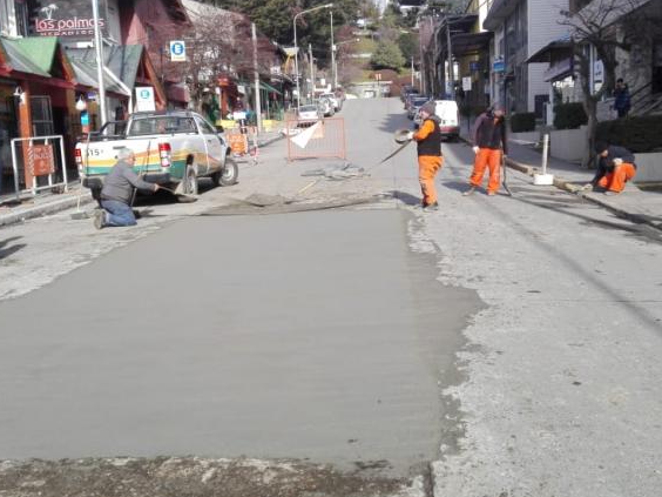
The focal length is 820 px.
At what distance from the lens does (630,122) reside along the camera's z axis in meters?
20.1

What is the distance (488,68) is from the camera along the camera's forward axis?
62.2 meters

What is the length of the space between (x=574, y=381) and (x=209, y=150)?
49.6 feet

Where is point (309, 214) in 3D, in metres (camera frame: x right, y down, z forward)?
(-0.38, -0.60, 14.57)

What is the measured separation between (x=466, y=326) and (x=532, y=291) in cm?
148

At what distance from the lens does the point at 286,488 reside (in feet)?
12.6

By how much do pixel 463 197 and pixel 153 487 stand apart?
1296 cm

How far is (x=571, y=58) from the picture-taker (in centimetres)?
3308

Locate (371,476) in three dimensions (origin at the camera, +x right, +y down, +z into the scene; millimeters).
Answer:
(196, 1099, 3938)

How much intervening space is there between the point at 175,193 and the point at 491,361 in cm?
1208

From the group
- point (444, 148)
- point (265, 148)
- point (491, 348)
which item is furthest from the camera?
point (265, 148)

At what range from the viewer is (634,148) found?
66.3 feet

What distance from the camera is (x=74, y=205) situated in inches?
744

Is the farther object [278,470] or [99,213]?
[99,213]

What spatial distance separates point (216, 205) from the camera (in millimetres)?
16842

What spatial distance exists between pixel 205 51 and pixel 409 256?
114 ft

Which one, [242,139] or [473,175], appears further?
[242,139]

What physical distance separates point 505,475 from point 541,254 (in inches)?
250

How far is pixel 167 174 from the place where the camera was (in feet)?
55.4

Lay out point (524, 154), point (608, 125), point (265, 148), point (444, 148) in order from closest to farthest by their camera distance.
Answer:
point (608, 125) < point (524, 154) < point (444, 148) < point (265, 148)

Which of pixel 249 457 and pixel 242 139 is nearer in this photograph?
pixel 249 457

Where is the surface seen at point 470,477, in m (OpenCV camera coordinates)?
(0.67, 1.10, 3.89)

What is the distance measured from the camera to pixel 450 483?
3.83 metres
